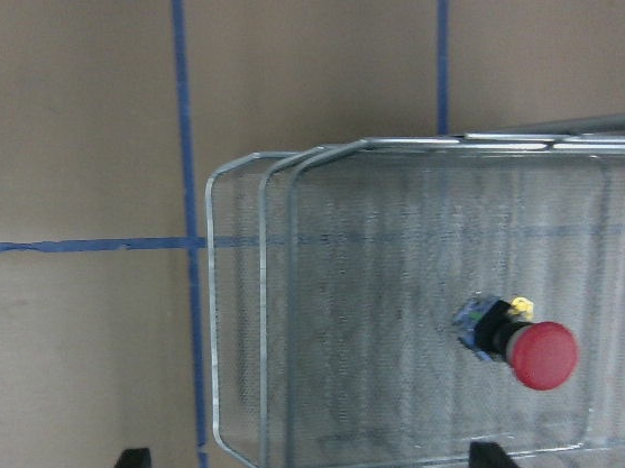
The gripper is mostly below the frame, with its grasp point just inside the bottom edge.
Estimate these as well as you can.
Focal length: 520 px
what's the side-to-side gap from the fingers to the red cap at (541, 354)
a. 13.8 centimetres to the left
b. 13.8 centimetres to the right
b. 13.8 centimetres to the right
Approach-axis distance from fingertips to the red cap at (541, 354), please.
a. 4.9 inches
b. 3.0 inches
a. 4.9 inches
